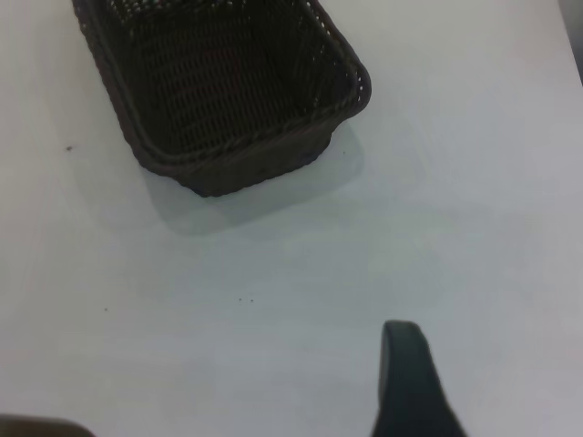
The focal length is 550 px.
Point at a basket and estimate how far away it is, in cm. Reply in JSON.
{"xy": [231, 91], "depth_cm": 55.8}
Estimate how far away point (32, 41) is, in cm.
59.5
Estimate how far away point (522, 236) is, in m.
0.492
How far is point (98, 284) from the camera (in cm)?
45.9
